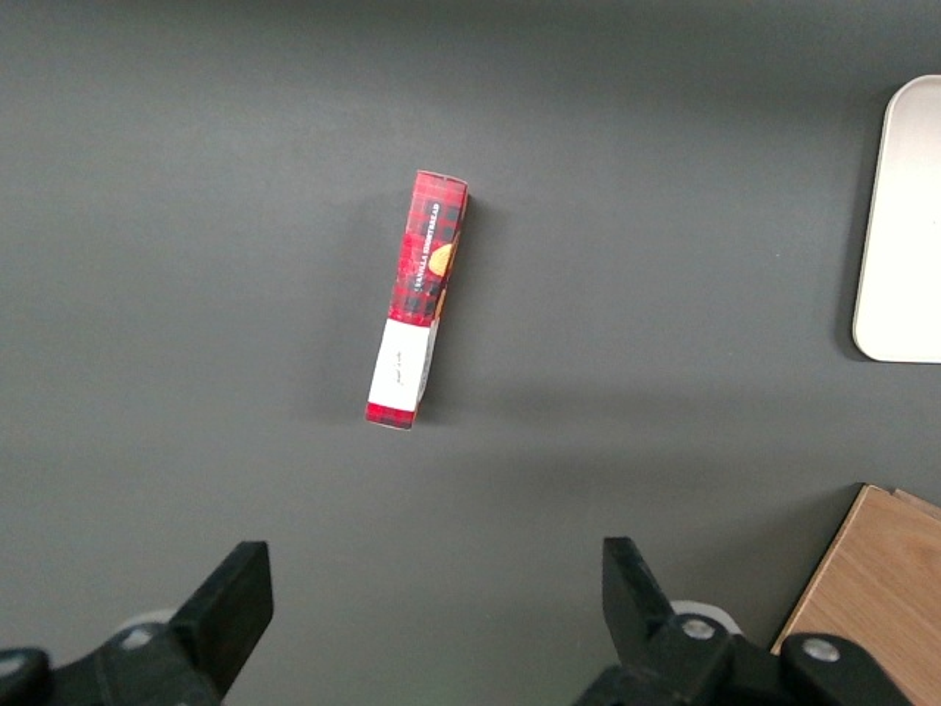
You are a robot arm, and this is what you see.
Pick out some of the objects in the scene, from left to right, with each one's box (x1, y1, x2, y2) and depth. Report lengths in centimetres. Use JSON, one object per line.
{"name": "red plaid box", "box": [366, 171, 468, 429], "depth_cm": 45.3}
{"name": "white tray", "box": [854, 75, 941, 363], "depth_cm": 55.1}

